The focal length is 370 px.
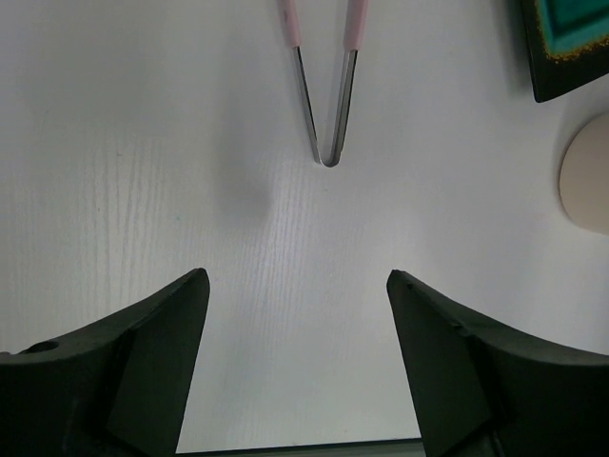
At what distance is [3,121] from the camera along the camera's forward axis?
0.226 meters

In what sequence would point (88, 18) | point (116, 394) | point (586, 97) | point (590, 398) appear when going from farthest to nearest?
point (586, 97) → point (88, 18) → point (116, 394) → point (590, 398)

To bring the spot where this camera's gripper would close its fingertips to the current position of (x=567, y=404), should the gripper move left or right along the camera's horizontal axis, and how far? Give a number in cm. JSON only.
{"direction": "right", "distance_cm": 4.0}

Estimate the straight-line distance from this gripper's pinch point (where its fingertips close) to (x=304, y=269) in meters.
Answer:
0.148

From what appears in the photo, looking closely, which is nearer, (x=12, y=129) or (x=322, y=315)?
(x=12, y=129)

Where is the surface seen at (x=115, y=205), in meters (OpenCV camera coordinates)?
(-0.130, -0.018, 0.252)

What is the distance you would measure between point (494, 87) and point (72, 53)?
311 mm

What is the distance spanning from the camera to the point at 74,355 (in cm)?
6.6

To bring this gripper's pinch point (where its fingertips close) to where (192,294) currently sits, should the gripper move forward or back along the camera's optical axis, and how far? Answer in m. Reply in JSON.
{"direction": "back", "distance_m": 0.021}

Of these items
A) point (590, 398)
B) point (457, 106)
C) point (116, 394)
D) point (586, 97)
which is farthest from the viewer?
point (586, 97)

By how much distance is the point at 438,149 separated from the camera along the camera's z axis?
0.997ft

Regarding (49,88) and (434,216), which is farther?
(434,216)

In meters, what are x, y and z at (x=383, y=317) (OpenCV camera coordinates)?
(0.067, 0.075, 0.324)

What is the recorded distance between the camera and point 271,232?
0.930 ft

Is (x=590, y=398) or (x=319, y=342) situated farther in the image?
(x=319, y=342)

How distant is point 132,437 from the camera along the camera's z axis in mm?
83

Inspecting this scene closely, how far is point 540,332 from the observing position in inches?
14.75

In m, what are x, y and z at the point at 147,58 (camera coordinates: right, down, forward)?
(-0.103, -0.112, 0.238)

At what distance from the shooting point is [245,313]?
29.2cm

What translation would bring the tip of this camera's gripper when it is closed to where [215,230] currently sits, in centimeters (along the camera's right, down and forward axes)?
(-6.4, -2.0, 12.4)

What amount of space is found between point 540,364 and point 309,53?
0.836 ft

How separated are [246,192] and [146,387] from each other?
0.640ft

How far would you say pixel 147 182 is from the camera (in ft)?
0.834

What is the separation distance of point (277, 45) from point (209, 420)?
0.295 meters

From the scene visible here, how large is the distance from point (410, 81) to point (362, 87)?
4.1 cm

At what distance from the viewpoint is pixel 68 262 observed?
0.252 metres

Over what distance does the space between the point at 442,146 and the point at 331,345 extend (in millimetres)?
191
